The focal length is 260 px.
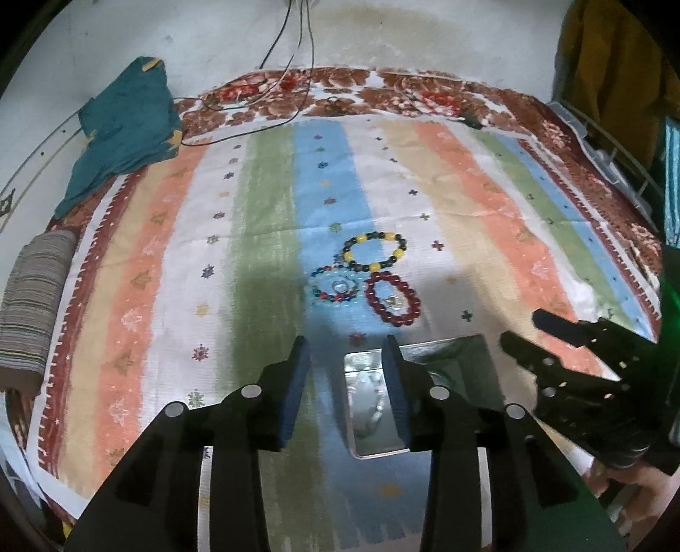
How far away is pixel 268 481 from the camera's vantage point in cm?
19.0

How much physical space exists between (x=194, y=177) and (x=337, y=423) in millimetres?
523

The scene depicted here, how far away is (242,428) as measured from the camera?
2.51 inches

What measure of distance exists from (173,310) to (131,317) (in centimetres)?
8.2

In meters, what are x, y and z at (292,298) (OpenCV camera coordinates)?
(-0.064, 0.023, 0.316)

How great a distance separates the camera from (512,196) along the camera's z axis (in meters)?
0.455

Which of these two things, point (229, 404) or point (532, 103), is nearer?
point (229, 404)

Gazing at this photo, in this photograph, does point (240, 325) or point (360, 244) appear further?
point (360, 244)

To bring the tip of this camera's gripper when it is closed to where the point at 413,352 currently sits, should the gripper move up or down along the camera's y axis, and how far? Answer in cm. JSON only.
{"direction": "down", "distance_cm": 3.4}

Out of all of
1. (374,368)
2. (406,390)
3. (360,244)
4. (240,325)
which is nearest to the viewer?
(406,390)

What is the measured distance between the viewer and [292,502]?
0.585 ft

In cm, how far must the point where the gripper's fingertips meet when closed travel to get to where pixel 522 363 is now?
11.8

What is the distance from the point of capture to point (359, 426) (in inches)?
9.05

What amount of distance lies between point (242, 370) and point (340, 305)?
0.139 metres

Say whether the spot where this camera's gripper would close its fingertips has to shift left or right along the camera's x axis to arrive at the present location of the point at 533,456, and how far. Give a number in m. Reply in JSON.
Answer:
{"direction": "right", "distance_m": 0.056}

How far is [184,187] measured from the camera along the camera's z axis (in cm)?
43.7

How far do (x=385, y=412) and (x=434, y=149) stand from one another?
555 mm

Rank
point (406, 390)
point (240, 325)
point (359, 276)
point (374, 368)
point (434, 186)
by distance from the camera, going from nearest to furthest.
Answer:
point (406, 390)
point (374, 368)
point (240, 325)
point (359, 276)
point (434, 186)

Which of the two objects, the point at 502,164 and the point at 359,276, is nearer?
the point at 359,276

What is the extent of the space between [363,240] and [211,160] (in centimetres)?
41.0

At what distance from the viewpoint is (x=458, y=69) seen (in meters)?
0.719

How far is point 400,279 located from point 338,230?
0.117 m

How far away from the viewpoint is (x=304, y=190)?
0.430 metres

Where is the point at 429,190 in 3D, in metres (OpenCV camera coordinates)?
(0.154, -0.162, 0.436)

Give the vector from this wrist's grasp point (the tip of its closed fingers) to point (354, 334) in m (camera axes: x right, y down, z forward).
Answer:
(0.011, 0.027, 0.164)

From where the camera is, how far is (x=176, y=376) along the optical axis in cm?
24.5

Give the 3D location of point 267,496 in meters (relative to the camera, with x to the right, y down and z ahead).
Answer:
(-0.074, 0.209, 0.179)
